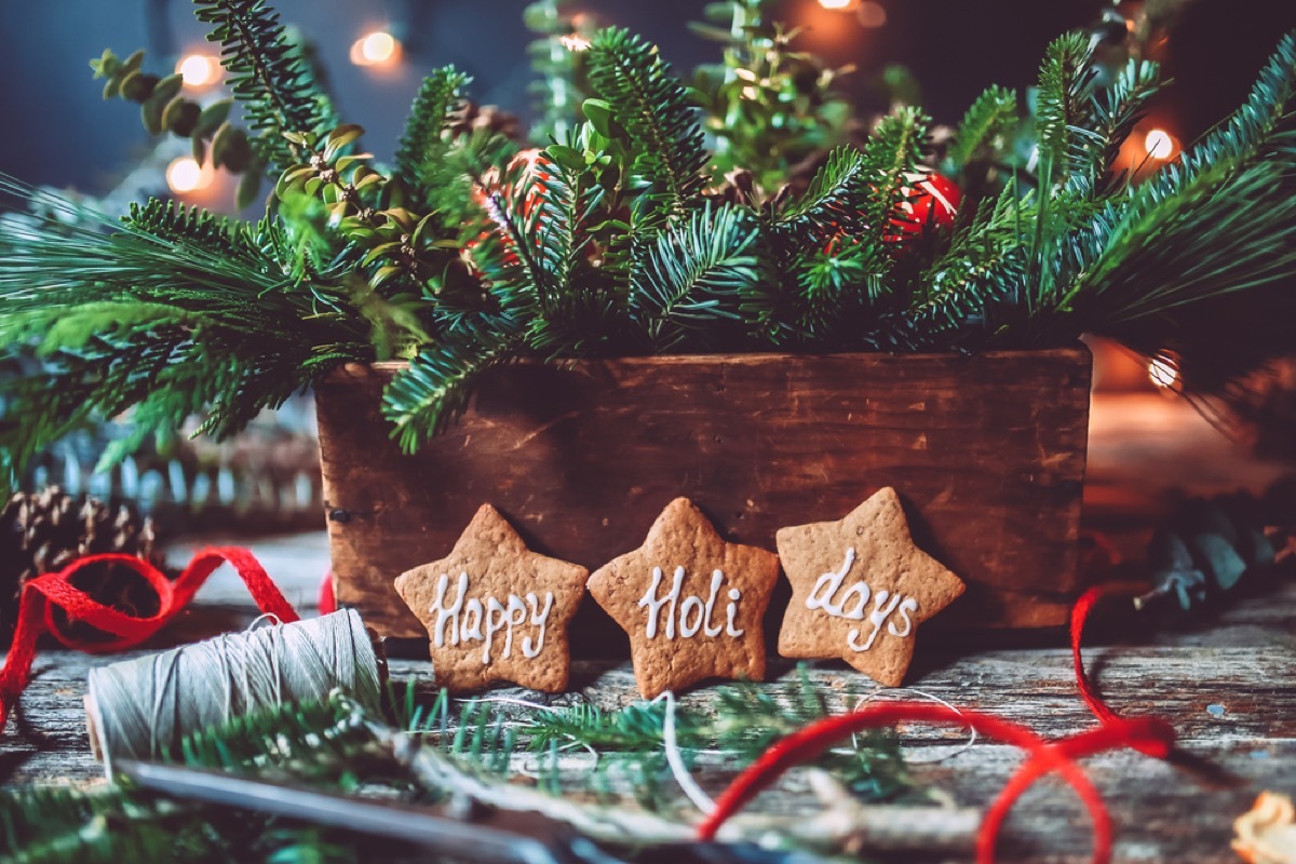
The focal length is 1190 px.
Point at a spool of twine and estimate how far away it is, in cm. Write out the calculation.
Pixel: (226, 682)
Endpoints: (89, 720), (374, 645)
Apparent span = √((374 - 89)² + (720 - 645)²) = 295 px
True span ≈ 10.7 cm
Distance from the camera = focal length × true span / apparent span = 1190 × 10.7 / 295 = 43.2 cm
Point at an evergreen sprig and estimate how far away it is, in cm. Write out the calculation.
Pixel: (650, 121)
Endpoints: (615, 27), (685, 214)
Apparent span = √((685 - 615)² + (214 - 27)²) = 200 px
True span ≈ 7.8 cm
Distance from the camera = focal length × true span / apparent span = 1190 × 7.8 / 200 = 46.4 cm
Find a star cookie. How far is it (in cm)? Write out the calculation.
Pixel: (689, 602)
Endpoints: (659, 515), (715, 676)
Apparent span = √((715 - 659)² + (676 - 515)²) = 170 px
True span ≈ 7.0 cm
Distance from the camera = focal length × true span / apparent span = 1190 × 7.0 / 170 = 49.0 cm
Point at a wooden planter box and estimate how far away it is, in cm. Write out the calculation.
Pixel: (731, 467)
Endpoints: (326, 476), (1083, 461)
Apparent span = √((1083 - 326)² + (476 - 461)²) = 757 px
True span ≈ 30.9 cm
Distance from the camera = focal length × true span / apparent span = 1190 × 30.9 / 757 = 48.6 cm
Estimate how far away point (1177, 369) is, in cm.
51.7
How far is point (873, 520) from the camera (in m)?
0.485
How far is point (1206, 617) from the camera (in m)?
0.537
